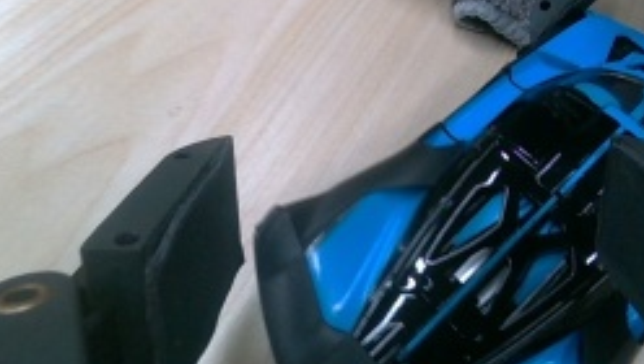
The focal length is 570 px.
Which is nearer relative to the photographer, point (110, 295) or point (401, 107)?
point (110, 295)

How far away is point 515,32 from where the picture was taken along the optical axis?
0.571 feet

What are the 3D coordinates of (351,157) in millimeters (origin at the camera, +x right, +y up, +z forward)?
(8, 7, 153)

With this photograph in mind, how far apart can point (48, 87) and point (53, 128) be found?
1.4cm

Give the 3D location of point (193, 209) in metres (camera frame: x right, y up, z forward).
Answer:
(-0.017, -0.004, 0.078)

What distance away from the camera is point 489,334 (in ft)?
0.30

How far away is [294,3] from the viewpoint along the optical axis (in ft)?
0.59

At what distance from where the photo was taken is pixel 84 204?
0.14m

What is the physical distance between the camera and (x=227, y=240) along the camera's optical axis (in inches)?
3.62

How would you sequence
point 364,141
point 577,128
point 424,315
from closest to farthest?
point 424,315, point 577,128, point 364,141

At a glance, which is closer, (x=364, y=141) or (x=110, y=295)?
(x=110, y=295)

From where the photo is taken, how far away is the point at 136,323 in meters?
0.07

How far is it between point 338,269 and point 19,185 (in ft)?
0.29

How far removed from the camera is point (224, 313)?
0.424 feet

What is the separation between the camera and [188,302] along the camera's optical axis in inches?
3.04

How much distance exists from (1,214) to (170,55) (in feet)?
0.20

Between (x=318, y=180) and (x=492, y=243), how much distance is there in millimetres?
59

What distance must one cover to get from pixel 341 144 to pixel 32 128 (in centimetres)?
7.9

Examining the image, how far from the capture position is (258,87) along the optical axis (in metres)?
0.16

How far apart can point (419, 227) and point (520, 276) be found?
0.76 inches

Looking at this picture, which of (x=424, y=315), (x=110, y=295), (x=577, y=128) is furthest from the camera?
(x=577, y=128)

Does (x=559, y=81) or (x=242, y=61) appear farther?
(x=242, y=61)

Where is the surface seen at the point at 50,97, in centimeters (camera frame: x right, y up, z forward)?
(-7.2, 2.3, 15.3)
